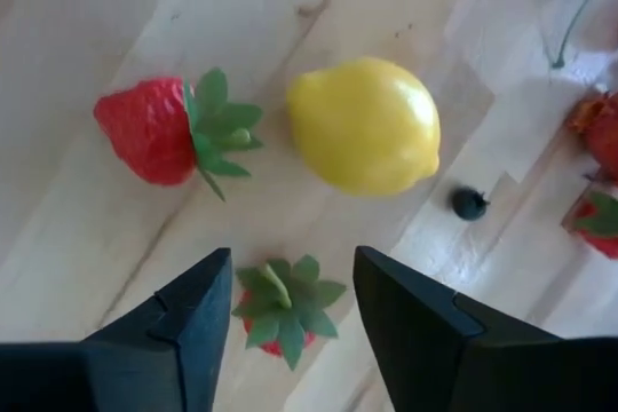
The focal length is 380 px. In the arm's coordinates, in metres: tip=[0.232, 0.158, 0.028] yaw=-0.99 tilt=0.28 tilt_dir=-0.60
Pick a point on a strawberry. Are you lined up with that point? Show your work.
Strawberry: at (286, 298)
Spot straight below the gripper: (265, 226)
Error right in the image ~ 0.000 m
Error up in the image ~ -0.018 m
Image right, in the arm's axes = (cos(yaw), sin(yaw)) = (cos(-0.99), sin(-0.99)) = (0.549, -0.836)
Image up, in the arm's axes = (-sin(yaw), cos(yaw)) = (0.836, 0.549)
Move = error right * image right + error up * image up = 0.000 * (0.549, -0.836) + (-0.018) * (0.836, 0.549) = (-0.015, -0.010) m
New position = tip + move = (0.232, 0.158) + (-0.015, -0.010) = (0.217, 0.148) m
Length of the move = sqrt((-0.015)**2 + (-0.010)**2) = 0.018 m
Lined up (within 0.02 m)? 0.018 < 0.02, so yes
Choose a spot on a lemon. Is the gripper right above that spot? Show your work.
Lemon: at (365, 124)
Spot straight below the gripper: (265, 226)
Error right in the image ~ 0.020 m
Error up in the image ~ 0.041 m
Image right, in the arm's axes = (cos(yaw), sin(yaw)) = (cos(-0.99), sin(-0.99)) = (0.549, -0.836)
Image up, in the arm's axes = (-sin(yaw), cos(yaw)) = (0.836, 0.549)
Move = error right * image right + error up * image up = 0.020 * (0.549, -0.836) + 0.041 * (0.836, 0.549) = (0.045, 0.006) m
New position = tip + move = (0.232, 0.158) + (0.045, 0.006) = (0.277, 0.164) m
Length of the move = sqrt(0.045**2 + 0.006**2) = 0.045 m
Lined up (within 0.02 m)? 0.045 >= 0.02, so no
